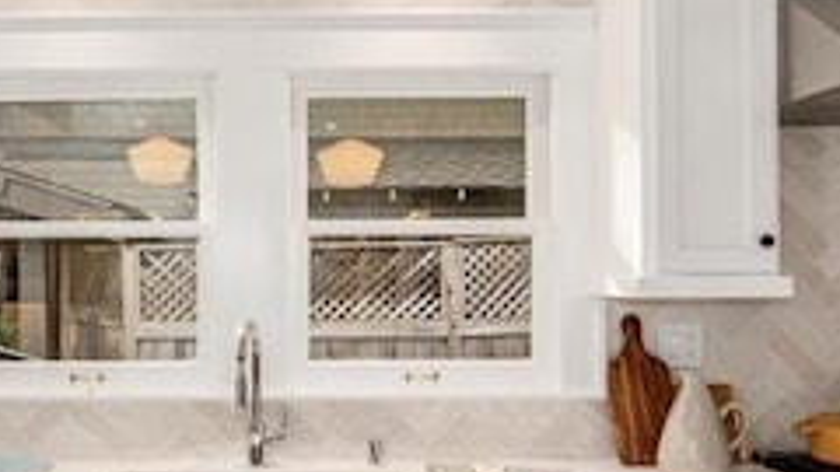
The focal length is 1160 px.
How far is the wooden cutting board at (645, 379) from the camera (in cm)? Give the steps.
Edge pixels: (637, 314), (637, 466)
Physical size ~ 39.3 cm
Size in the image = 466 - 314 = 152 px
Distance = focal length * physical size / size in the image = 1160 * 39.3 / 152 = 299.9 cm
